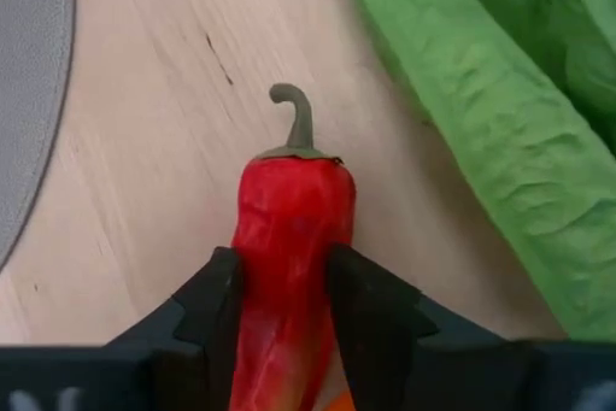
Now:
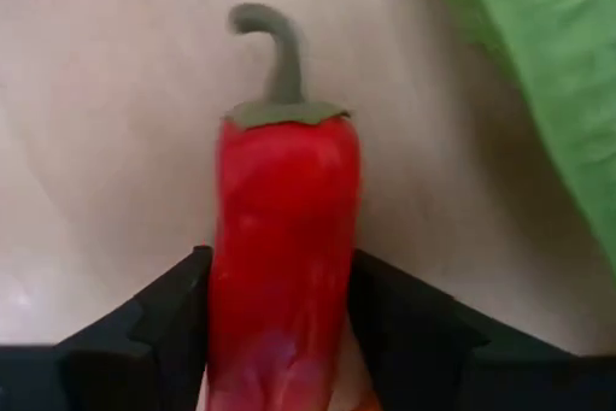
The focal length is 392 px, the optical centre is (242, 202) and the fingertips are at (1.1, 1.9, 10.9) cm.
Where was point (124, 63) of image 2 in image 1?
[173, 137]
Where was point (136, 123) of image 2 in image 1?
[178, 181]
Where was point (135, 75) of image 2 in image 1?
[181, 145]
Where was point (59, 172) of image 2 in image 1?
[116, 217]
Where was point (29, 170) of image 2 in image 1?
[94, 215]
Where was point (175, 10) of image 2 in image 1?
[213, 100]
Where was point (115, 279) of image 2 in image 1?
[146, 297]
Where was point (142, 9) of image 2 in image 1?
[190, 99]
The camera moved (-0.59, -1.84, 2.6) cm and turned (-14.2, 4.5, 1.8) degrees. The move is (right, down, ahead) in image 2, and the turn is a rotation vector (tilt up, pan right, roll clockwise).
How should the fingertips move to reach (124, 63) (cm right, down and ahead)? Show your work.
Same point in image 1: (173, 137)
Lens distortion: small
Without the rotation = (173, 137) rotated by (14.2, -4.5, -1.8) degrees = (130, 31)
Parallax in y = 31 - 63 = -32 px
Pixels from centre = 31 - 202 = -171 px
Depth = (focal length * move down - pixels from centre * move ahead) / parallax = (392 * (-1.84) - (-171) * 2.6) / (-32) = (-721.28 - (-444.6)) / (-32) = -276.68 / (-32) = 8.6 cm
Right of the camera = (x - centre x) * depth / focal length = (124 - 242) * 8.6 / 392 = -2.6 cm
Down from the camera = (y - centre y) * depth / focal length = (63 - 202) * 8.6 / 392 = -3.0 cm
From the fingertips = (right, down, depth) - fingertips = (-2.6, -3.0, 8.6) - (1.1, 1.9, 10.9) = (-3.7, -4.9, -2.3) cm
Is that point where the fingertips would close? no
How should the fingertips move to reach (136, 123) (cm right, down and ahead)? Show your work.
Same point in image 1: (178, 181)
Lens distortion: small
Without the rotation = (178, 181) rotated by (14.2, -4.5, -1.8) degrees = (140, 82)
Parallax in y = 82 - 123 = -41 px
Pixels from centre = 82 - 202 = -120 px
Depth = (focal length * move down - pixels from centre * move ahead) / parallax = (392 * (-1.84) - (-120) * 2.6) / (-41) = (-721.28 - (-312)) / (-41) = -409.28 / (-41) = 10.0 cm
Right of the camera = (x - centre x) * depth / focal length = (136 - 242) * 10.0 / 392 = -2.7 cm
Down from the camera = (y - centre y) * depth / focal length = (123 - 202) * 10.0 / 392 = -2.0 cm
From the fingertips = (right, down, depth) - fingertips = (-2.7, -2.0, 10.0) - (1.1, 1.9, 10.9) = (-3.8, -3.9, -0.9) cm
Is that point where the fingertips would close? no
